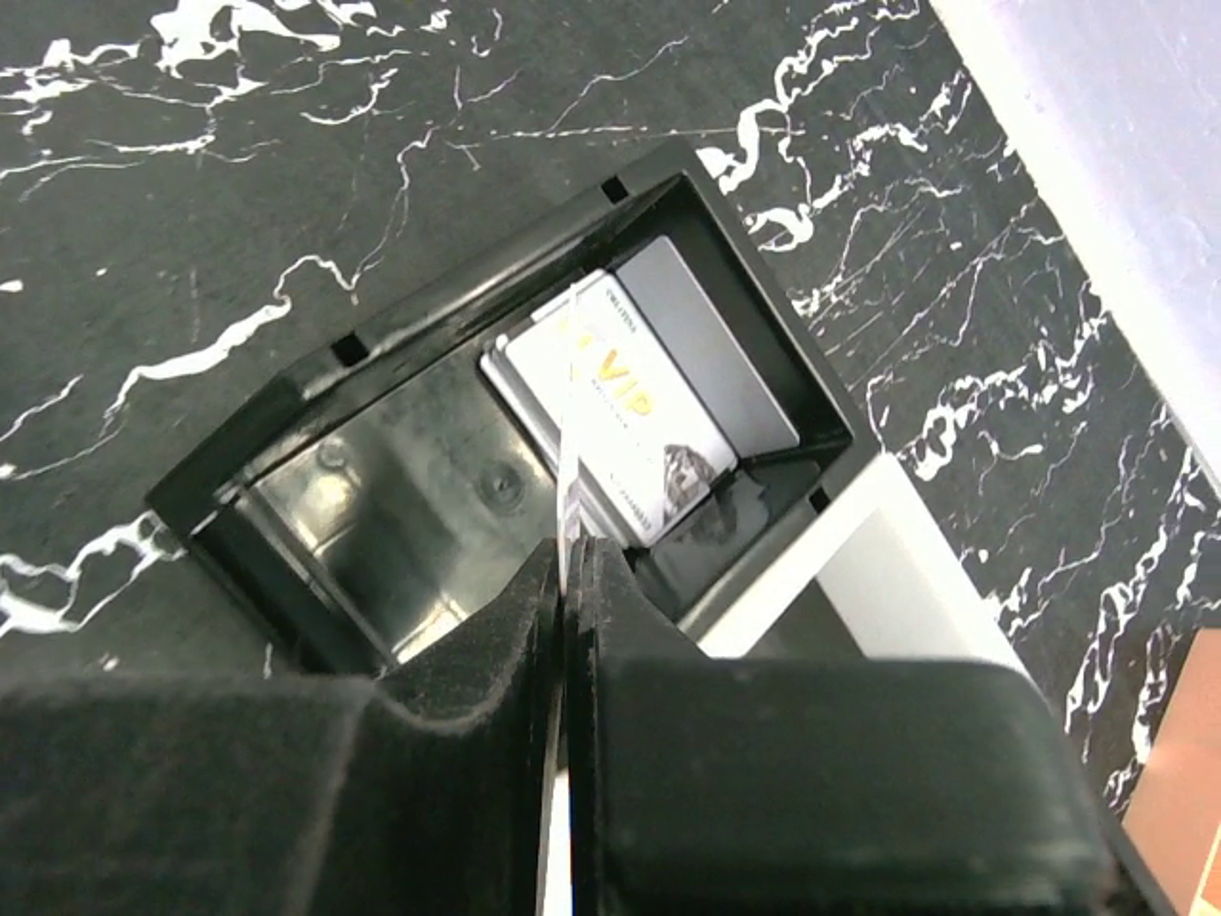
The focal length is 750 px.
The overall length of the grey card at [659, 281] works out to 8.5 cm.
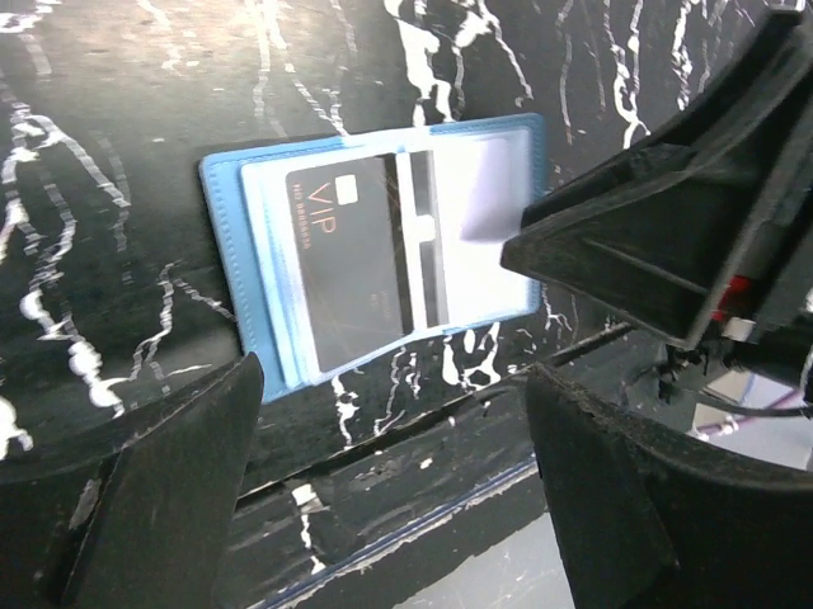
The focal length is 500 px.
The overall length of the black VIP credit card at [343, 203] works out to 8.4 cm.
